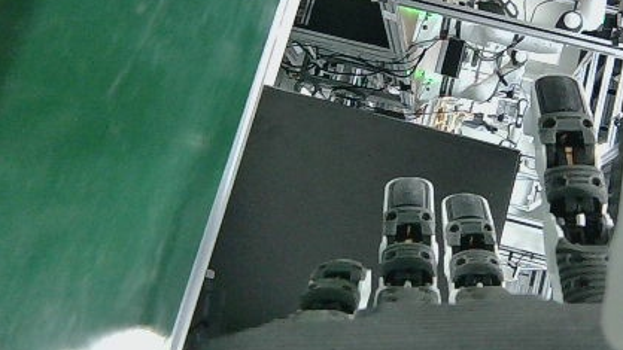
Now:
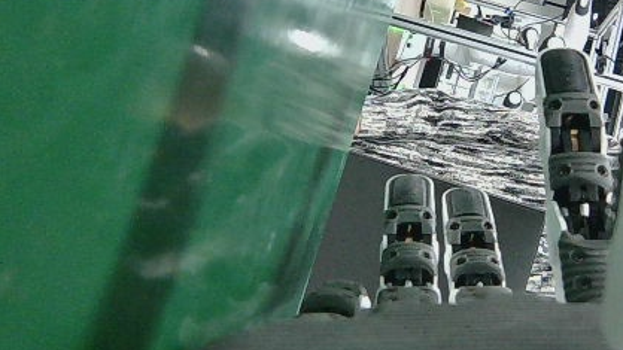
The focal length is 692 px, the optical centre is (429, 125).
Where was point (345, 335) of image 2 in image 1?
on the gripper
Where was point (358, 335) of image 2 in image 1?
on the gripper
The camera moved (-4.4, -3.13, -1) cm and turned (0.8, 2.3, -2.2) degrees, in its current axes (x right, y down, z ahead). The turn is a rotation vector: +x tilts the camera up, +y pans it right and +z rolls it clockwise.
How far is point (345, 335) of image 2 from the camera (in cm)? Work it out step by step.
Match in image 1: it moves with the camera, so can't triangulate
Estimated depth ≈ 9.0 cm
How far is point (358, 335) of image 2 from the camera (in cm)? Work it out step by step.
Match in image 1: it moves with the camera, so can't triangulate
Estimated depth ≈ 9.0 cm
